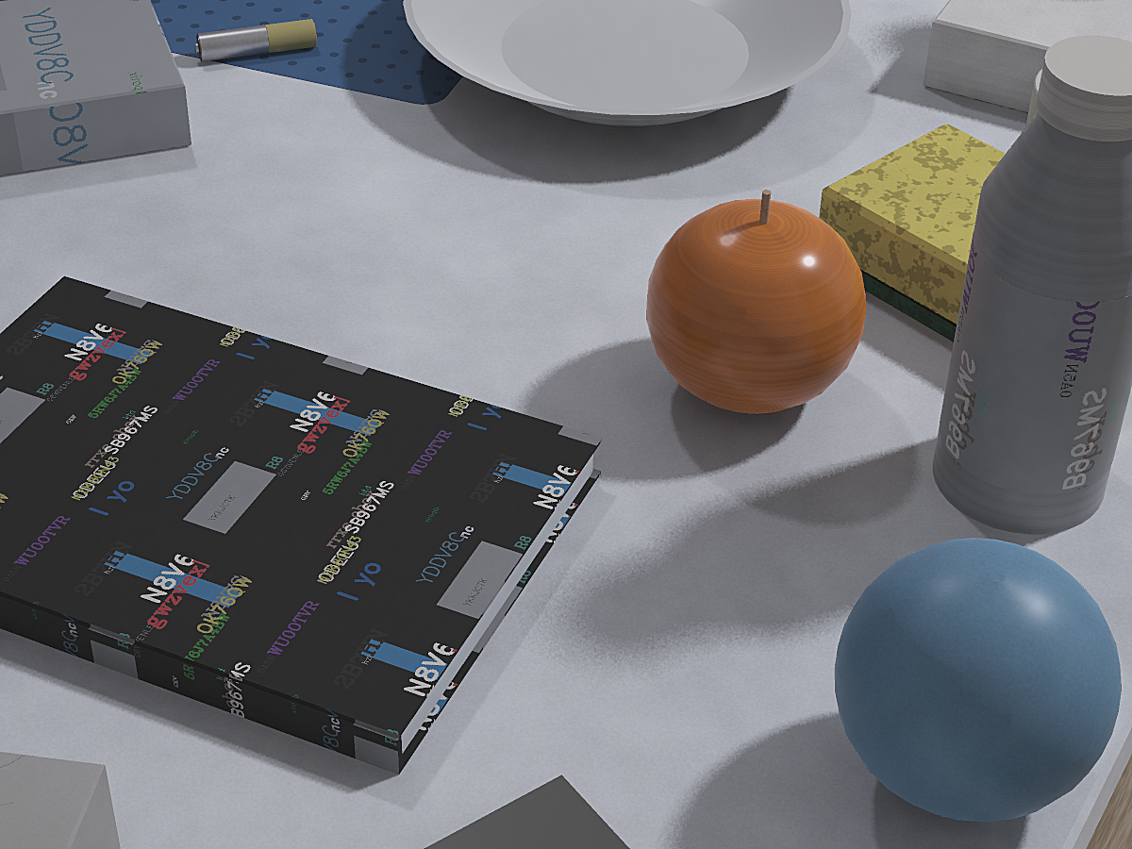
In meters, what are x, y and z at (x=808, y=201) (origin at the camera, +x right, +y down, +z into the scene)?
(0.084, -0.077, 0.706)

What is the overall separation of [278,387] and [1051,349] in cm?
22.0

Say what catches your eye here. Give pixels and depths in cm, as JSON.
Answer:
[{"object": "bottle", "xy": [1047, 307], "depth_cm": 52.8}]

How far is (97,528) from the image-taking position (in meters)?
0.551

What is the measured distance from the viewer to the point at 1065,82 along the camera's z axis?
19.79 inches

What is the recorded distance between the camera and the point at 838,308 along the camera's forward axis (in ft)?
1.914

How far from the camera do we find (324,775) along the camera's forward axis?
1.651ft

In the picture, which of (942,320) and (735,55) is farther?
(735,55)

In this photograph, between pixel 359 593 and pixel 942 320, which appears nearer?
pixel 359 593

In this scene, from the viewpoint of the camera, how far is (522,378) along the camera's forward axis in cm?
62.7

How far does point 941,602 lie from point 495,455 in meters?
0.158

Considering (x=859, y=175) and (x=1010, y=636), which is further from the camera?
(x=859, y=175)

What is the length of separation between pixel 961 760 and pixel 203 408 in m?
0.247

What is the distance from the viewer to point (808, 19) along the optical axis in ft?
2.531

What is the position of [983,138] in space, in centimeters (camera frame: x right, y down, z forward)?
(15.1, -10.3, 74.0)

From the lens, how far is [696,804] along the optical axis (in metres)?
0.499

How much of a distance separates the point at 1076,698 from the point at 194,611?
0.221m

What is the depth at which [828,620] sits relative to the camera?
0.549m
